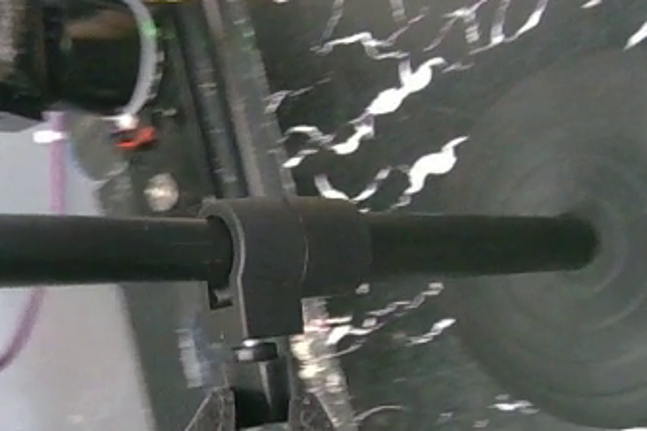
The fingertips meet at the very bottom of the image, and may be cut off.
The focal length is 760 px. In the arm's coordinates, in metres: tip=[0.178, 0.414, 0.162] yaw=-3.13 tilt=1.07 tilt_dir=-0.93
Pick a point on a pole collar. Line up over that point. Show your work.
Pole collar: pixel (280, 256)
Where the gripper would land: (264, 411)
Gap right in the picture ≈ 0.004 m
Gap up in the picture ≈ 0.031 m
Picture right, in the arm's axes = (cos(yaw), sin(yaw)) = (cos(-3.13), sin(-3.13)) = (-1.000, -0.012)
Picture up, in the arm's axes = (-sin(yaw), cos(yaw)) = (0.012, -1.000)
Move = gap right · picture right + gap up · picture up = 0.004 · (-1.000, -0.012) + 0.031 · (0.012, -1.000) = (-0.004, -0.031) m
New position = tip + move = (0.178, 0.414) + (-0.004, -0.031) = (0.174, 0.383) m
Distance to move = √((-0.004)² + (-0.031)²) = 0.031 m
Lined up already (within 0.02 m)? 0.031 ≥ 0.02, so no
